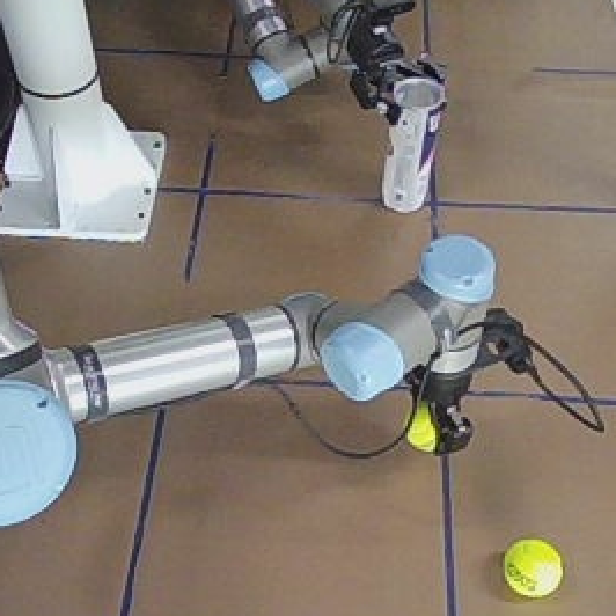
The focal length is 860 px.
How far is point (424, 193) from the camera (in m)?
1.420
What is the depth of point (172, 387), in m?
0.861
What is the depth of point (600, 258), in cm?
139.9
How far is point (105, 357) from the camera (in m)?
0.829
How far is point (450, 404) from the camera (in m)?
1.007
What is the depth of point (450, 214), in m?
1.454
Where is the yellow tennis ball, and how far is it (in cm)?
(533, 566), 101.8 cm
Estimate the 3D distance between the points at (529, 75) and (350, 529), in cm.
107.8
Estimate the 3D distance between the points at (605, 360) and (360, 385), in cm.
59.9
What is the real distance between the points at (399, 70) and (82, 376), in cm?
81.2
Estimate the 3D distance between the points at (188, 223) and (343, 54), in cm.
36.7
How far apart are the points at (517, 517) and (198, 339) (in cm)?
51.5
